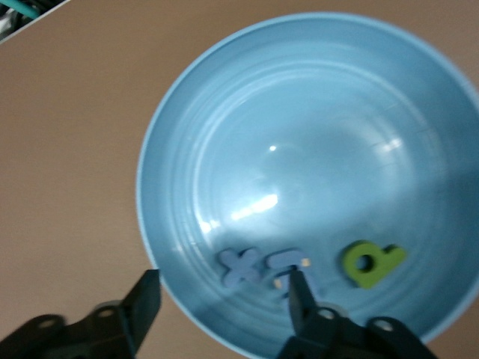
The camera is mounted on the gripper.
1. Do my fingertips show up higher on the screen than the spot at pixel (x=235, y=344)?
Yes.
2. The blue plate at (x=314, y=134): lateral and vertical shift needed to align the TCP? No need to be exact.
Move the gripper 6 cm right and 9 cm up.
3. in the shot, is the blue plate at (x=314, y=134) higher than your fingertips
Yes.
